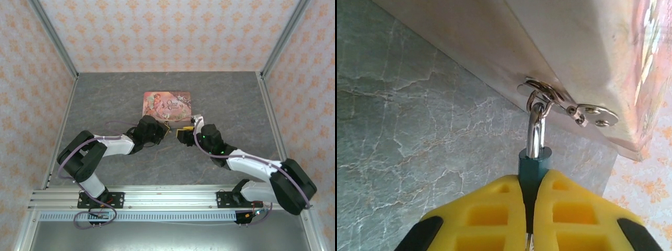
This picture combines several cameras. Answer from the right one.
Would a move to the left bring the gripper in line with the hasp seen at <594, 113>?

No

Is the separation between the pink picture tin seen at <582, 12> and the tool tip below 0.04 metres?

No

